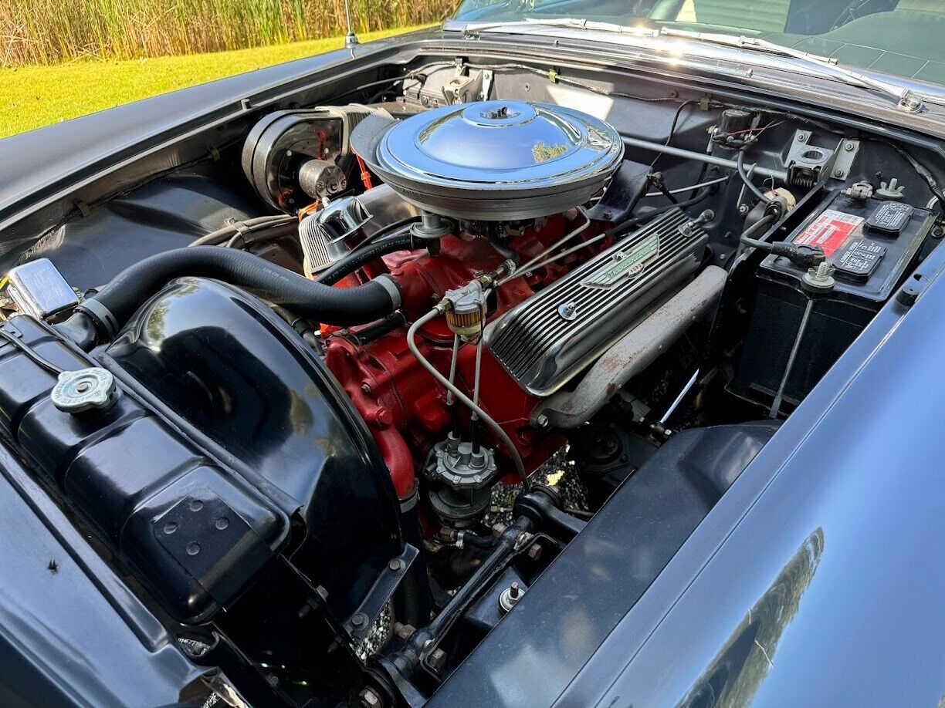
Physically, the air cleaner lid is about 0.4m in length.
The camera sees the radiator hose at (240, 277) at a depth of 1.3m.
Measured from the camera, the closer of the air cleaner lid and the windshield wiper blade at (809, 58) is the air cleaner lid.
